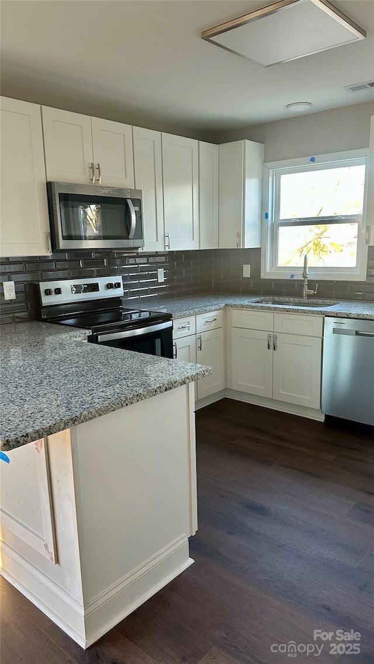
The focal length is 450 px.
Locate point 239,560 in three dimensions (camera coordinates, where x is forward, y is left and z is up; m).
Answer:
(2.02, -0.24, -1.03)

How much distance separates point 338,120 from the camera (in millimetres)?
3664

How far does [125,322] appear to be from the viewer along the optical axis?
3.01 m

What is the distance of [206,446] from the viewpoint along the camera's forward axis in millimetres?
3143

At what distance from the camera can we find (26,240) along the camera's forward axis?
8.84 ft

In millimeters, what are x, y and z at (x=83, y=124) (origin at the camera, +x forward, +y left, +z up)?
(2893, 667, 1333)

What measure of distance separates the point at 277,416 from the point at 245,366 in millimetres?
507

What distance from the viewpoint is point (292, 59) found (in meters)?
2.41

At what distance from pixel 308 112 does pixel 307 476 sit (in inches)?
115

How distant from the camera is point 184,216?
3.82 meters

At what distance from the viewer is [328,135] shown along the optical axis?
3.74 m

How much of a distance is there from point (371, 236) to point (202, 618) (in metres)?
2.82

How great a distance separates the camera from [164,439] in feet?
6.04

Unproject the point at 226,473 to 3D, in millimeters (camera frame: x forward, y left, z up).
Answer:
(2770, -243, -874)

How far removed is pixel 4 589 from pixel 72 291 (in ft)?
6.31

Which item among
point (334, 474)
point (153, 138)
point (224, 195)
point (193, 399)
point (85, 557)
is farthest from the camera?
point (224, 195)

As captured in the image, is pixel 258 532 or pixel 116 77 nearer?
pixel 258 532

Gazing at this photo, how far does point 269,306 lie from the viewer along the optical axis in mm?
3654

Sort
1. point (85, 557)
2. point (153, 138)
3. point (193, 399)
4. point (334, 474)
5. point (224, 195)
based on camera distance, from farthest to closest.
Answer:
point (224, 195) → point (153, 138) → point (334, 474) → point (193, 399) → point (85, 557)

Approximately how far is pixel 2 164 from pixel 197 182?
1.82 m

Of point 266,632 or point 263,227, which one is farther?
point 263,227

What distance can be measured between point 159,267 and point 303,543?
2.61 metres

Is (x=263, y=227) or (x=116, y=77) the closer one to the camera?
(x=116, y=77)
